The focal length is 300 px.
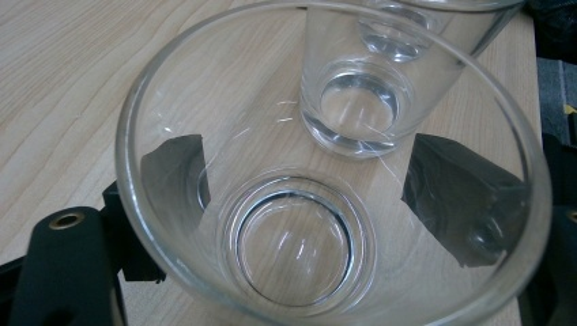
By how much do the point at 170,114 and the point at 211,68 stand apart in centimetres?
4.2

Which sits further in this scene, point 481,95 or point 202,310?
point 481,95

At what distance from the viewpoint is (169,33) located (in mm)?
195

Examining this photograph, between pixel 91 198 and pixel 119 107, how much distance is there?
54mm

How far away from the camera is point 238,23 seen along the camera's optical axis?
0.206 m

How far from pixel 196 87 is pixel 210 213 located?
85 millimetres

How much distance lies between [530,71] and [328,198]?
0.607 feet

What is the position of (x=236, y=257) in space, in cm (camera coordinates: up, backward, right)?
(-3.5, -11.0, -2.0)

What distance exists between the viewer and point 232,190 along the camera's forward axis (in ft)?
0.424

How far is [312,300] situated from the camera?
0.336 feet

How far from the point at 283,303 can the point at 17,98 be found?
176 millimetres

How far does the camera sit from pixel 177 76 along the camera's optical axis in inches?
6.83

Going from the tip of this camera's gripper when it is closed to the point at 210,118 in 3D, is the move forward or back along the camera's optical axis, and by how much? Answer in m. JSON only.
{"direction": "forward", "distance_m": 0.053}

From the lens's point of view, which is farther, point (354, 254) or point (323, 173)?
point (323, 173)

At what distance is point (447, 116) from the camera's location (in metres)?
0.177

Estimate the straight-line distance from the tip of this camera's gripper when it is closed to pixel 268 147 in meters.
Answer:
0.046

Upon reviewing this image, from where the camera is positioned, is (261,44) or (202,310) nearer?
(202,310)

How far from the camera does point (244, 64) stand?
7.29 inches

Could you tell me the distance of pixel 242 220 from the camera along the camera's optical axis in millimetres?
119

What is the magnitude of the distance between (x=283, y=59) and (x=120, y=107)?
0.331ft

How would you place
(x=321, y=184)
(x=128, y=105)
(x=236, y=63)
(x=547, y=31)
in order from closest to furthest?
(x=321, y=184)
(x=128, y=105)
(x=236, y=63)
(x=547, y=31)

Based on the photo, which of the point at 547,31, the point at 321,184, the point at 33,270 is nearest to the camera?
the point at 33,270

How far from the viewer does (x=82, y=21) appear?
196 millimetres

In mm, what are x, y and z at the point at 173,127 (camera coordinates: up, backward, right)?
(19, -152, -59)

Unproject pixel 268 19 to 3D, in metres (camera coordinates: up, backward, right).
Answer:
(0.104, -0.212, -0.014)

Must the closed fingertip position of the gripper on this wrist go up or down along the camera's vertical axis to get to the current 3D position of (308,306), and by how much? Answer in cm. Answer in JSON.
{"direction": "down", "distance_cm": 5.4}

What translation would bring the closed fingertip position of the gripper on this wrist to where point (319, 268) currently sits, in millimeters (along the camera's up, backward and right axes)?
(-44, -1, 7)
